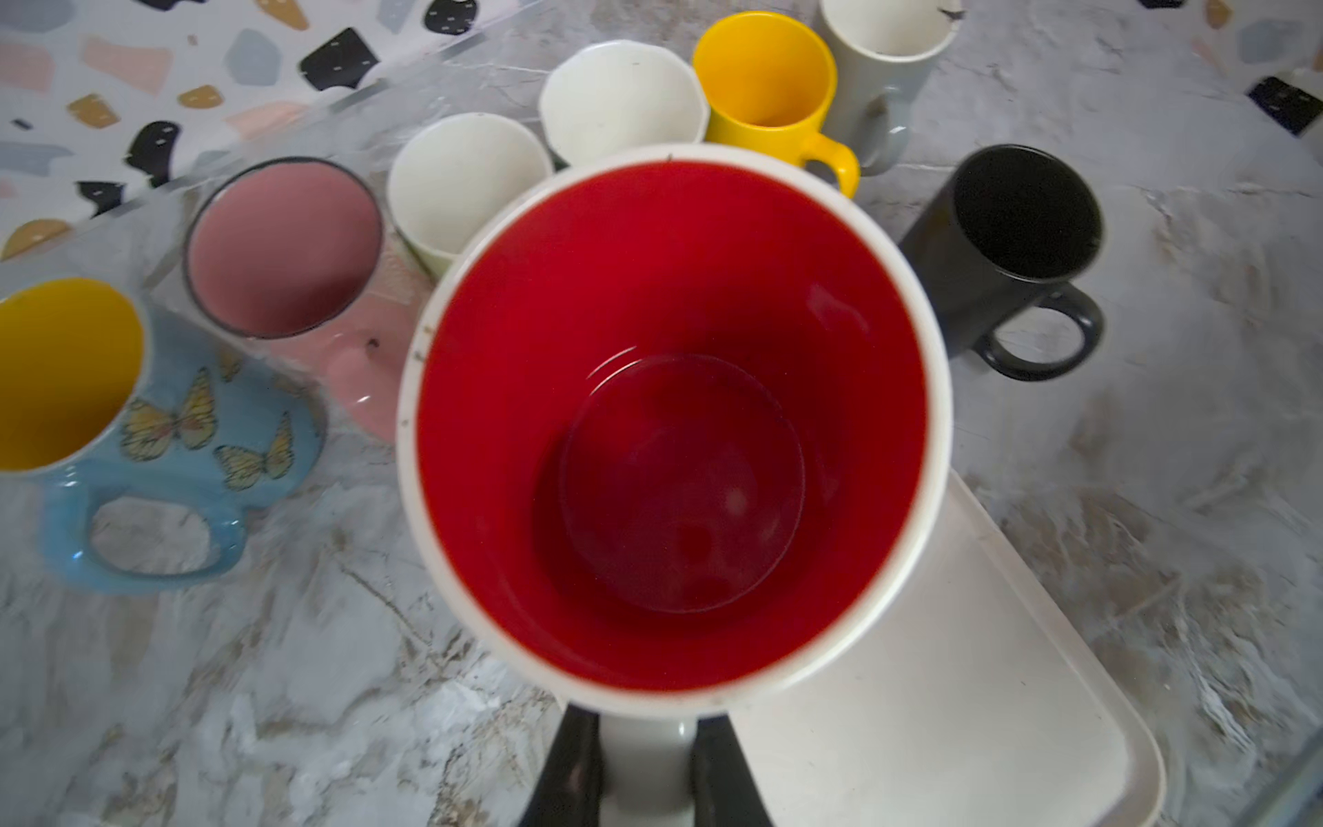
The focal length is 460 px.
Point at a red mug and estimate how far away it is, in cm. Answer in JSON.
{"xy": [719, 489], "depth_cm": 12.8}
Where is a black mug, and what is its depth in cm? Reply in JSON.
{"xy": [989, 271], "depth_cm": 23.7}
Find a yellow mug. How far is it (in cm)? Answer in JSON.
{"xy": [765, 67], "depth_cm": 29.0}
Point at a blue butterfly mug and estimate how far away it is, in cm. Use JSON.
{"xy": [140, 409], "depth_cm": 19.1}
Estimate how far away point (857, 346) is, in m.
0.087
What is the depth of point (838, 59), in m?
0.269
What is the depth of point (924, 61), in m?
0.262
